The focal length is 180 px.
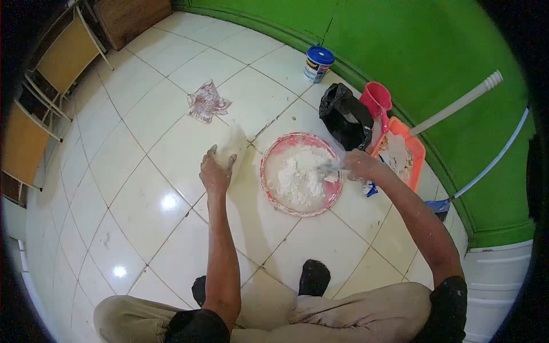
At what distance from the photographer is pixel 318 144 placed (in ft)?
2.031

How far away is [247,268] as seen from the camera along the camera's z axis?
51.1 centimetres

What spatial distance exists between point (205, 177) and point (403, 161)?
0.804 m

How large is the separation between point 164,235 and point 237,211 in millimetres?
272

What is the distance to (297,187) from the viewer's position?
0.571 metres

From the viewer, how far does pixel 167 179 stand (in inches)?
21.45

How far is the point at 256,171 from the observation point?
583 millimetres

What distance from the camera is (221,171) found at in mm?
435

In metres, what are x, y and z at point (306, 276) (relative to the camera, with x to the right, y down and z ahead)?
(0.110, 0.315, 0.496)

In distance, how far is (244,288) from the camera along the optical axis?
1.600 ft

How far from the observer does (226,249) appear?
0.363m

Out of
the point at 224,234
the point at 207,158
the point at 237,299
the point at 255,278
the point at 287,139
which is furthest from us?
the point at 287,139

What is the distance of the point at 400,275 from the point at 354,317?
1.820ft

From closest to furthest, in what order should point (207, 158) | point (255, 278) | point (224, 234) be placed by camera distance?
point (224, 234) < point (207, 158) < point (255, 278)

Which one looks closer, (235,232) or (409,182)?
(235,232)

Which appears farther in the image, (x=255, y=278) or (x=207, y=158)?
(x=255, y=278)

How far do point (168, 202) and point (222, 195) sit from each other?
254 millimetres

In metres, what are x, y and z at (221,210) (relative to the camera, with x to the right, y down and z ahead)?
(-0.120, 0.075, 0.397)

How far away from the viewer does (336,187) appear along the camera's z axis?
0.585 meters

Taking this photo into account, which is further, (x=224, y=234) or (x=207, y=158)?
(x=207, y=158)

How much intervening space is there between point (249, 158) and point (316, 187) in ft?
0.813

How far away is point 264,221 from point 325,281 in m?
0.298

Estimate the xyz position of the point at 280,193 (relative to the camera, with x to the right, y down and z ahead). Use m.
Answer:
(0.025, 0.049, 0.565)
